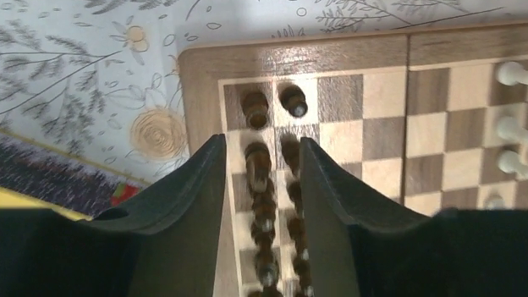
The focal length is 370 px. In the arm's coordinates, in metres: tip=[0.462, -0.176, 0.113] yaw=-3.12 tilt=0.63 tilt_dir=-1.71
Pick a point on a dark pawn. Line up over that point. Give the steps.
Dark pawn: pixel (291, 97)
Going straight down, the gripper lands at: (251, 97)
Offset right in the picture ≈ 0.023 m
Offset up in the picture ≈ 0.002 m
Picture right, in the arm's axes = (cos(yaw), sin(yaw)) = (cos(-3.12), sin(-3.12)) = (-1.000, -0.022)
Picture up, in the arm's axes = (-sin(yaw), cos(yaw)) = (0.022, -1.000)
Move = offset right × picture right + offset up × picture up = 0.023 × (-1.000, -0.022) + 0.002 × (0.022, -1.000) = (-0.023, -0.003) m
Goal = tip + move = (0.462, -0.176) + (-0.023, -0.003) = (0.439, -0.179) m
Distance to move = √((-0.023)² + (-0.003)²) = 0.023 m
Lined up before the move (within 0.02 m)? 0.023 ≥ 0.02, so no
